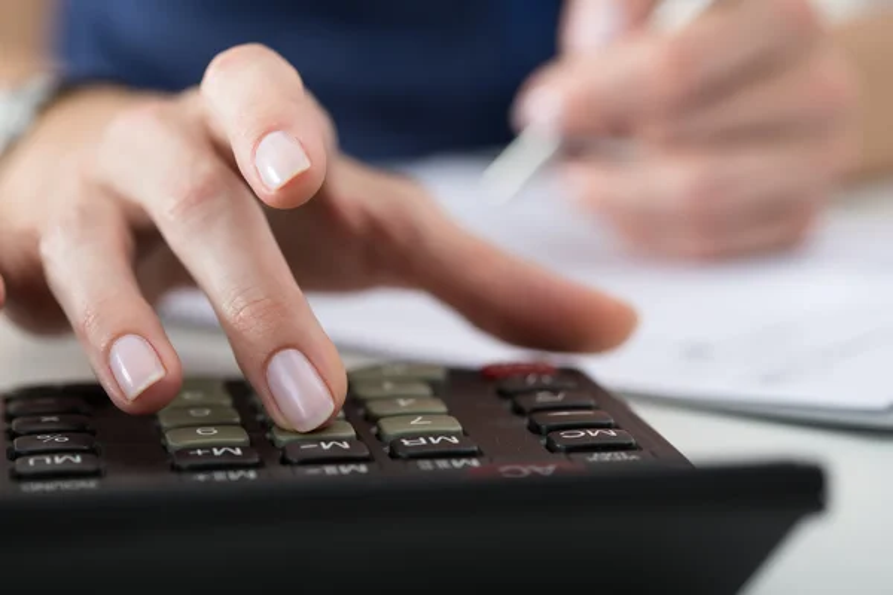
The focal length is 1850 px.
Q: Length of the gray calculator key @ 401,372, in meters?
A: 0.018 m
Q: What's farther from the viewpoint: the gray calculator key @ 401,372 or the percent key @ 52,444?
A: the gray calculator key
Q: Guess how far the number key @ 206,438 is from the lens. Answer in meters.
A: 0.284 m
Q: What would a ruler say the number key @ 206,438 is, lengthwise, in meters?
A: 0.013 m
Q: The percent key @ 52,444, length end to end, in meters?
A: 0.013 m
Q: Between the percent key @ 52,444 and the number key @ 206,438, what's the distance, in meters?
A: 0.023 m
